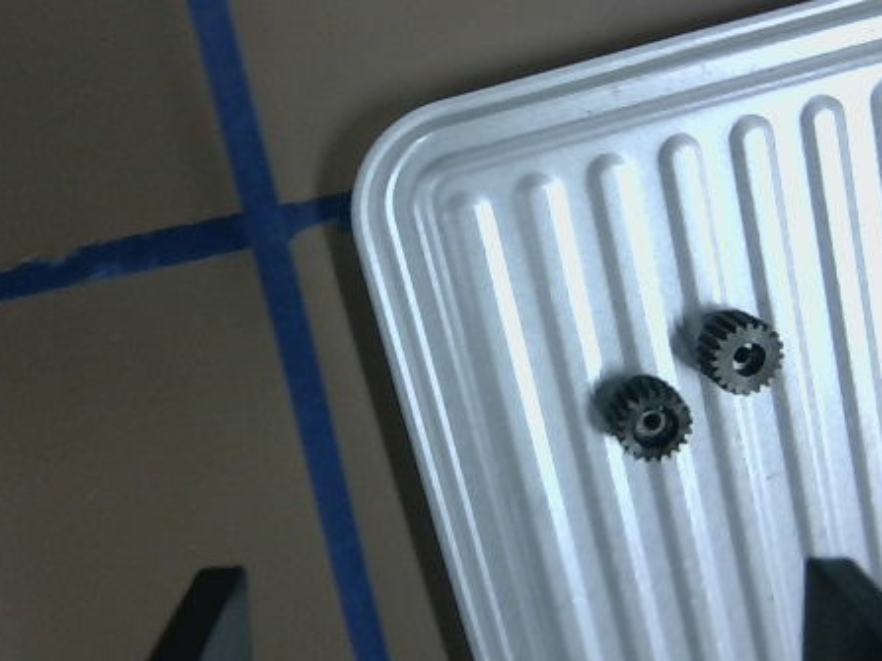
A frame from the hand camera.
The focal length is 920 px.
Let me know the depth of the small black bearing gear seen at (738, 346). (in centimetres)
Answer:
Somewhere near 25.2 centimetres.
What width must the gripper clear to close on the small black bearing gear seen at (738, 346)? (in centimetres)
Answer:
About 2.2 centimetres, judging by the image.
